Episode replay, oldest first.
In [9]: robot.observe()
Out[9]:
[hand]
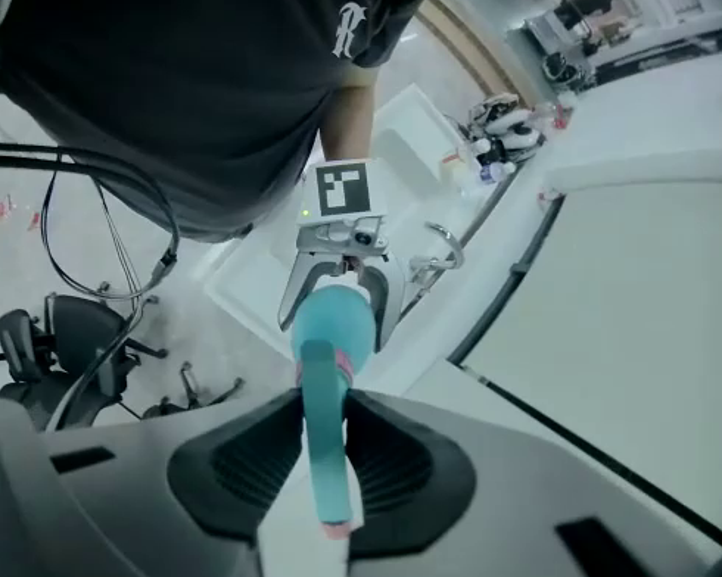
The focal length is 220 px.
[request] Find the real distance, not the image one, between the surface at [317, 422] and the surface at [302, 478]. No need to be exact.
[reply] 1787 mm
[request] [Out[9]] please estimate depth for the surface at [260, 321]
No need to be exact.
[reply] 616 mm
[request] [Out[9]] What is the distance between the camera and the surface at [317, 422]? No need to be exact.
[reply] 96 mm
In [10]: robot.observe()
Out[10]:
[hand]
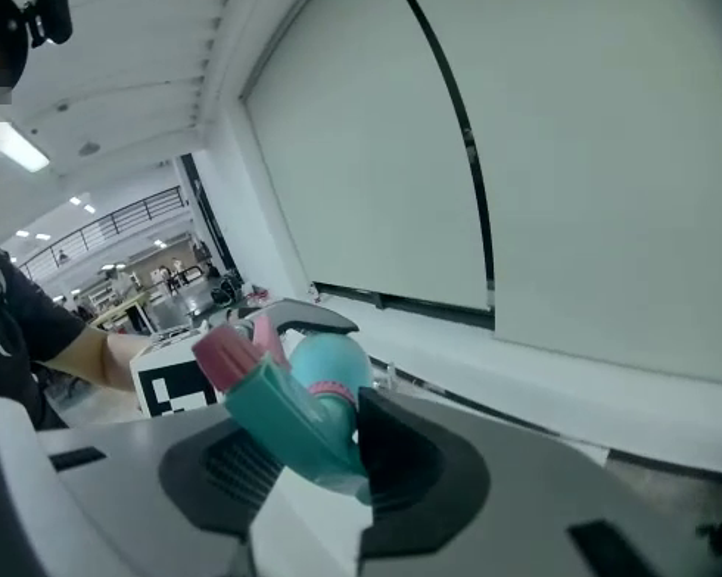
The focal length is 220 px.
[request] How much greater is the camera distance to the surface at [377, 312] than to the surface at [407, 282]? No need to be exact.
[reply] 349 mm
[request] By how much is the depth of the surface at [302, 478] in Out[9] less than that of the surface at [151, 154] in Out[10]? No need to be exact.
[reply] 508 mm
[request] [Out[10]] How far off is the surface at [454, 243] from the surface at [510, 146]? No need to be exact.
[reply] 505 mm
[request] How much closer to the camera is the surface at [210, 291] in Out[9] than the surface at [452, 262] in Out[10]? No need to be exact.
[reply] 590 mm
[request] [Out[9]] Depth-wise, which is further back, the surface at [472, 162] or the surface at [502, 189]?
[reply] the surface at [502, 189]
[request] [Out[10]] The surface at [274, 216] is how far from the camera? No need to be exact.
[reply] 2055 mm
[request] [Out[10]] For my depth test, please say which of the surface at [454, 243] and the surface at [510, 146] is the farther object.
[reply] the surface at [454, 243]
